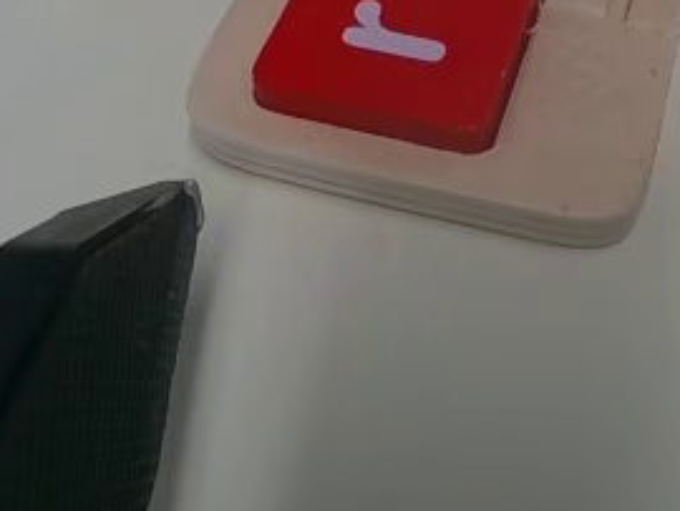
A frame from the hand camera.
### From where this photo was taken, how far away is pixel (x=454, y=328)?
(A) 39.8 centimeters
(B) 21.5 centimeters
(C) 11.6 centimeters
C

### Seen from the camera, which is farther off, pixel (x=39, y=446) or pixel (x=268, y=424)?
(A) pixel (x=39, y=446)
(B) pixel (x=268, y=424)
B

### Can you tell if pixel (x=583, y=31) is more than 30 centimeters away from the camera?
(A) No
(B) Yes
A

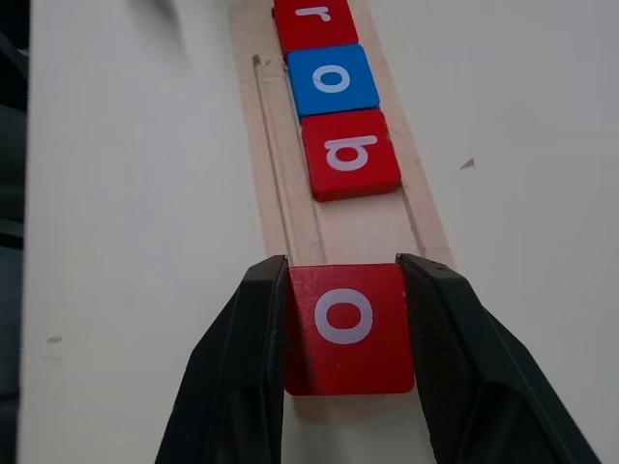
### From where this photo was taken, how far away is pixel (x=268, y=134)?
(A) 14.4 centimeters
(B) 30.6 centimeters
A

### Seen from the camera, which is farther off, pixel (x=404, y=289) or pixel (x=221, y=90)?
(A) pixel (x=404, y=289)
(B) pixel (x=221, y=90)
B

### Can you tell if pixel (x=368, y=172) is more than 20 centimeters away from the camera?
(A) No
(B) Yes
A

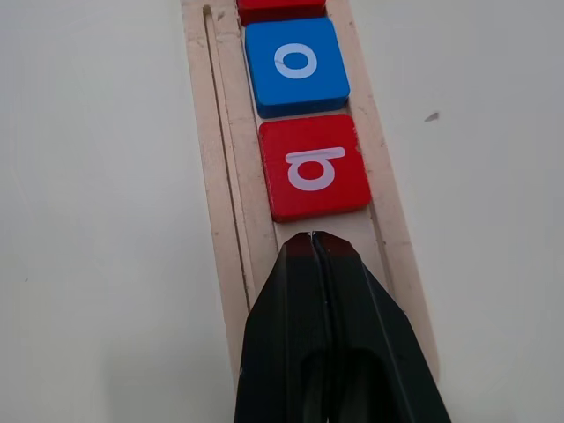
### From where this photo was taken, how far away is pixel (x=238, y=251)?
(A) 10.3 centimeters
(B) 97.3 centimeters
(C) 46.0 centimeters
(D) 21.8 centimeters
A

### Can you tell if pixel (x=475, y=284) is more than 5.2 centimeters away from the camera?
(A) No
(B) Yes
B

